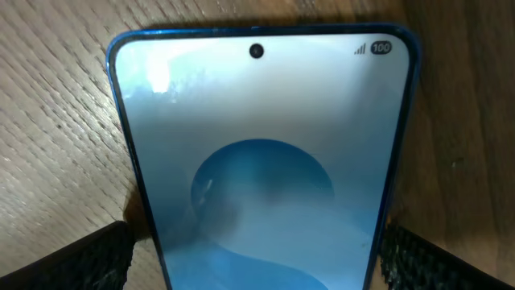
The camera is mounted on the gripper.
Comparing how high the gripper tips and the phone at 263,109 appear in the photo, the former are lower.
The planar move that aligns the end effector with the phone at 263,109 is 2 millimeters right and 50 millimeters up.
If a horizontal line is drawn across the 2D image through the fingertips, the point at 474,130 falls above it.
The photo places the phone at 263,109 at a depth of 69 millimeters.
